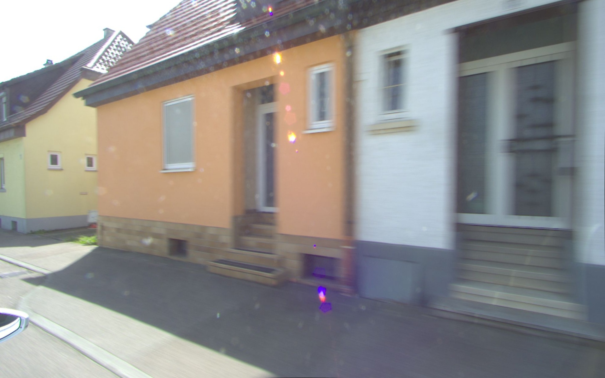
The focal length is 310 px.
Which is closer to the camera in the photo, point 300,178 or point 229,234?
point 300,178

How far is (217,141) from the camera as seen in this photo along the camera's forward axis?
5695 millimetres

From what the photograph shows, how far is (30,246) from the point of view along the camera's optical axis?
8.49 m

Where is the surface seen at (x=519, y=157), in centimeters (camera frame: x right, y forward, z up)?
(271, 386, 45)

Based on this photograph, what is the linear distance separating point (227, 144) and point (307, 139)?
1699 millimetres

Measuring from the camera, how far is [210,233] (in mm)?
5825

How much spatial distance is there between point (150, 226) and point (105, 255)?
3.95ft

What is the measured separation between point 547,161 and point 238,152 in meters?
4.54

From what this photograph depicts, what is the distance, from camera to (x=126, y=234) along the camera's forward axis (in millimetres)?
7489

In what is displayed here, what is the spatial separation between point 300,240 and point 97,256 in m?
5.12

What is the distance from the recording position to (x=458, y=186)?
12.1 ft

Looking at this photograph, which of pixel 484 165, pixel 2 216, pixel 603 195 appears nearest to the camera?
pixel 603 195

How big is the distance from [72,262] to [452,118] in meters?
7.61

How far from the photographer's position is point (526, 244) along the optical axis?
12.7 ft

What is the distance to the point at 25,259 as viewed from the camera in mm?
6989

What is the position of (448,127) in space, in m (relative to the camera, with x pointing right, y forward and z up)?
(1.72, 3.66, 0.77)

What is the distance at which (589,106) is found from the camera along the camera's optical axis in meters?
2.94

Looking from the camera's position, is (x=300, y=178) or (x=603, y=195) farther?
(x=300, y=178)

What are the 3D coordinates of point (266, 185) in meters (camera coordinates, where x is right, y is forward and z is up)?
(-0.74, 6.25, 0.18)

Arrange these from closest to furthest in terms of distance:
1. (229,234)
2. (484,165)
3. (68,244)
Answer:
(484,165)
(229,234)
(68,244)

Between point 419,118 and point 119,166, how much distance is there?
7.12 metres

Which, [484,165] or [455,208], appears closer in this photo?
[455,208]

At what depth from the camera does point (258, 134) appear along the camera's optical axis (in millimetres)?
6239
